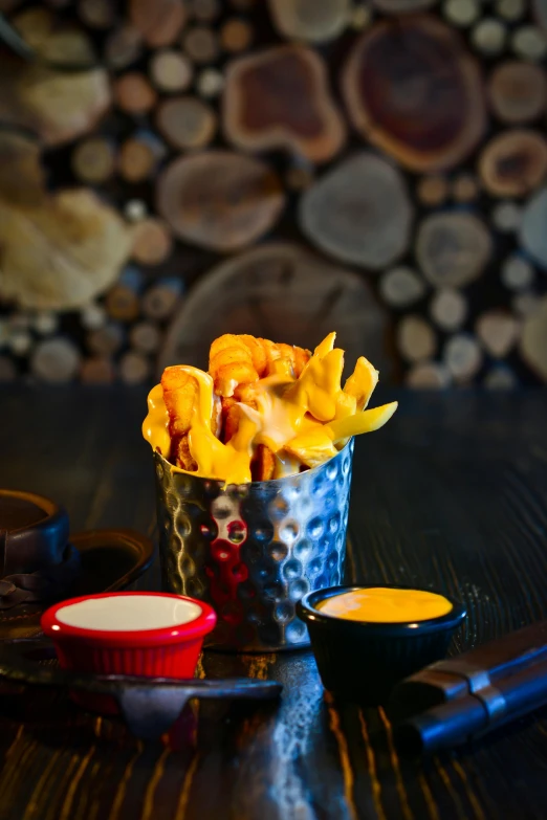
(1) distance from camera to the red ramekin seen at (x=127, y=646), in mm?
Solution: about 552 mm
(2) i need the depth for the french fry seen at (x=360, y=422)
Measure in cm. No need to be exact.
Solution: about 64 cm
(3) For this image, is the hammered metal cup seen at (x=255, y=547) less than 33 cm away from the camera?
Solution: no
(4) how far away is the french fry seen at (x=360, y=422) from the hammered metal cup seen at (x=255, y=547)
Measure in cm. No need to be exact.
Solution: about 7 cm
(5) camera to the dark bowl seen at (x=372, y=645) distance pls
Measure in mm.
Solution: about 569 mm
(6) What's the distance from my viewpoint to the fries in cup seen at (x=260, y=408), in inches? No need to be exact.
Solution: about 25 in
